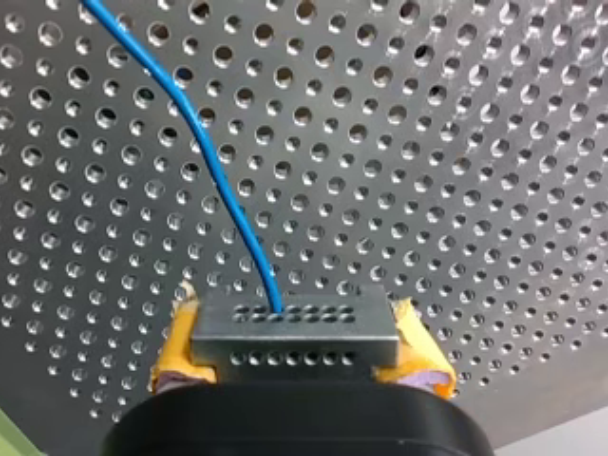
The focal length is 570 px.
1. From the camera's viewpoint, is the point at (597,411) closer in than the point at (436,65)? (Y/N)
N
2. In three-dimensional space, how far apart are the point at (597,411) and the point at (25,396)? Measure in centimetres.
36.9cm
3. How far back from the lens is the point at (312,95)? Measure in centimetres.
26.5cm
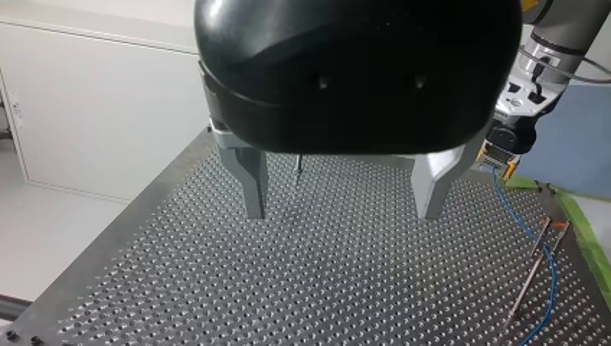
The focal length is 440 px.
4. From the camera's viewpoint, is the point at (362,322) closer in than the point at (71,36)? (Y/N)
Y
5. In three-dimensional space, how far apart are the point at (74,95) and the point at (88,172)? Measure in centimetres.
34.0cm
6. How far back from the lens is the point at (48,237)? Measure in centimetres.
169.1cm
